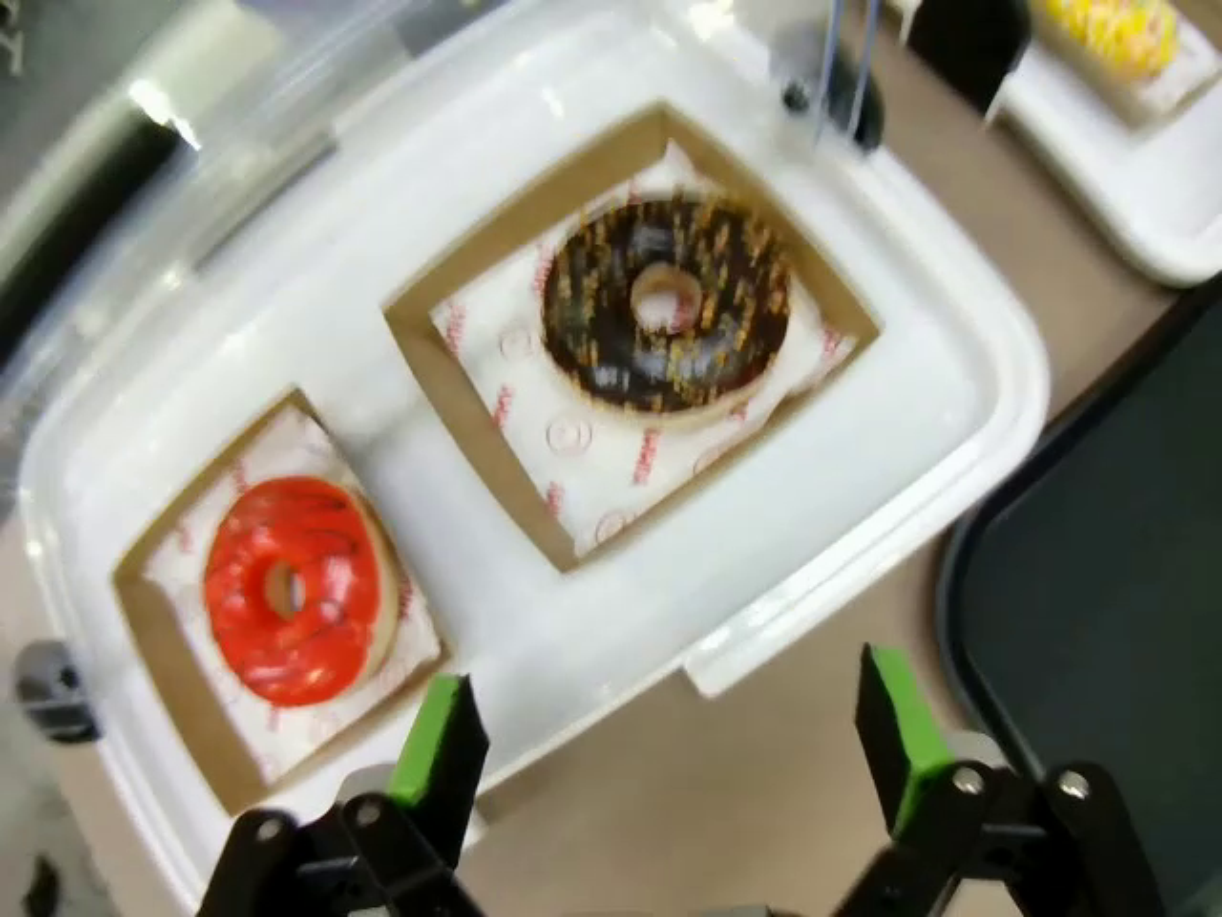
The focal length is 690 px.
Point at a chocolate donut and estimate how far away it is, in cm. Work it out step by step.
Pixel: (715, 249)
Endpoints: (543, 304), (789, 304)
Size in the image = 789 − 543 = 246 px
True size ≈ 8.8 cm
Depth = focal length × true size ÷ size in the image = 690 × 8.8 ÷ 246 = 24.7 cm
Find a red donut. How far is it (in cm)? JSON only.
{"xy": [298, 574], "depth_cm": 24.1}
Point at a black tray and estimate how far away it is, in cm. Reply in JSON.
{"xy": [1079, 583], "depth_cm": 23.3}
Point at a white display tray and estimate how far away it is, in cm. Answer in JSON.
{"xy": [927, 421], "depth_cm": 24.4}
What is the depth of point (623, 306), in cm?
23.8
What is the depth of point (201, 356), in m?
0.312
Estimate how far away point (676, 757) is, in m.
0.250
